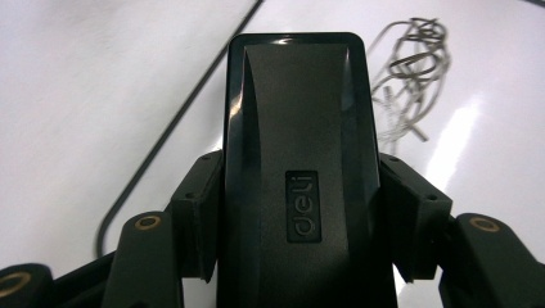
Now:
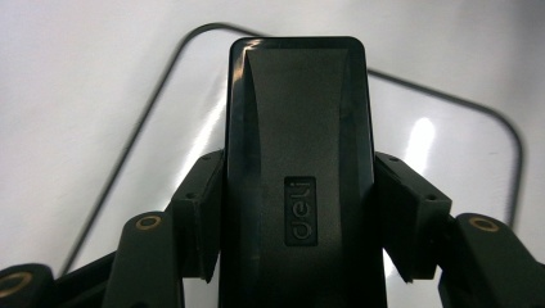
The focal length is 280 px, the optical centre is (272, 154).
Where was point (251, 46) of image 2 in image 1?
moved
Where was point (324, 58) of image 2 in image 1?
moved
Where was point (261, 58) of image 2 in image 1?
moved
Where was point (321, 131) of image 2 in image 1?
moved
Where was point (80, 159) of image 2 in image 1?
[201, 21]
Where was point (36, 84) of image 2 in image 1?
out of view
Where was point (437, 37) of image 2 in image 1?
out of view
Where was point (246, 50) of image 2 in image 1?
moved
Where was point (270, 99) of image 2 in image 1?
moved
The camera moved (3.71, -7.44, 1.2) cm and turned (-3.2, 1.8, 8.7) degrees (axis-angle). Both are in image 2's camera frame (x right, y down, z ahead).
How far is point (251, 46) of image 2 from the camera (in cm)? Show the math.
Same point in image 1: it moved, so can't triangulate
Depth by eye: about 9.2 cm
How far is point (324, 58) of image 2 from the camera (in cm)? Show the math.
Same point in image 1: it moved, so can't triangulate
Depth by eye: about 9.0 cm
